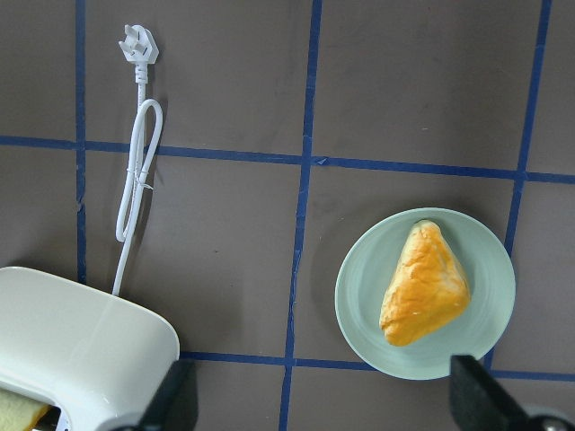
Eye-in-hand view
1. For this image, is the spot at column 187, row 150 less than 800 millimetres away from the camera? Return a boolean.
True
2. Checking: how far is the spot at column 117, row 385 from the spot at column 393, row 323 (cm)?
~27.6 centimetres.
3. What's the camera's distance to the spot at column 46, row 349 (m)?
~0.349 metres.
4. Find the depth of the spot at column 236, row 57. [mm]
~435 millimetres.
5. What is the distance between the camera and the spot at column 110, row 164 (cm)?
~45.5 centimetres.
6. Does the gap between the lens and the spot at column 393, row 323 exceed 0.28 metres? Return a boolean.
True
